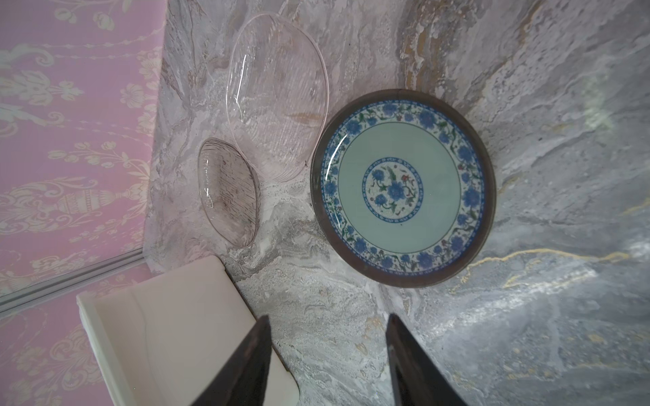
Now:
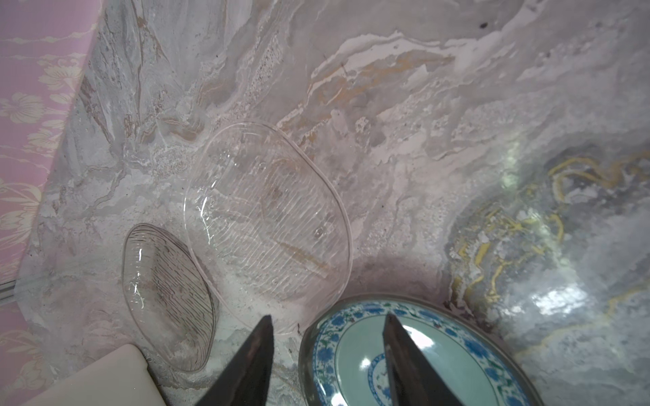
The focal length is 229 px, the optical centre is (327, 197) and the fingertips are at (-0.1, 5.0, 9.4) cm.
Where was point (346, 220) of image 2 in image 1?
[326, 71]
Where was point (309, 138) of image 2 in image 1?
[295, 19]
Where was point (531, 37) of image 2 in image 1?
out of view
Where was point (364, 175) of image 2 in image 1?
[334, 26]
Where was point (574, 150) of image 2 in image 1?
out of view
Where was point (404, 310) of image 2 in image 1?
[374, 116]
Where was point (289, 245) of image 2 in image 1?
[297, 113]
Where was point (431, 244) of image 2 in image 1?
[386, 56]
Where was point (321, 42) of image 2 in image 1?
out of view
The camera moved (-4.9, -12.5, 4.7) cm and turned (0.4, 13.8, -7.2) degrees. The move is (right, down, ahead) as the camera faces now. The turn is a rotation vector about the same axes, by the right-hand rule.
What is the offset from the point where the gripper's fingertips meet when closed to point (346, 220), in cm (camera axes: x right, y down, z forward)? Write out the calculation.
In image 1: (326, 71)
Lens distortion: small, but non-square pixels can throw off triangulation
Estimated depth ≈ 15.8 cm
Right of the camera = (x − centre x) × depth / focal length = (346 − 327) × 15.8 / 229 = 1.3 cm
Down from the camera = (y − centre y) × depth / focal length = (220 − 197) × 15.8 / 229 = 1.6 cm
From the fingertips = (right, down, depth) − fingertips = (1.3, 1.6, 15.8) − (-0.1, 5.0, 9.4) = (1.4, -3.4, 6.4) cm
Would closing now pinch that exact spot? no
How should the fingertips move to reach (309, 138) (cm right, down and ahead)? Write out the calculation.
In image 1: (295, 19)
Lens distortion: small, but non-square pixels can throw off triangulation
Estimated depth ≈ 16.2 cm
Right of the camera ≈ -1.3 cm
Down from the camera ≈ -3.9 cm
From the fingertips = (right, down, depth) − fingertips = (-1.3, -3.9, 16.2) − (-0.1, 5.0, 9.4) = (-1.2, -8.9, 6.8) cm
Would closing now pinch that exact spot? no
